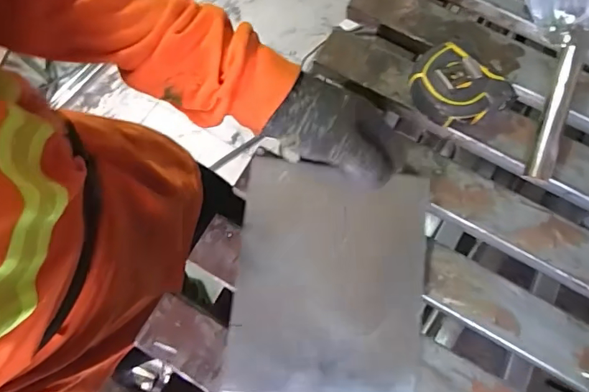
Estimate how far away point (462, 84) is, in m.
0.42
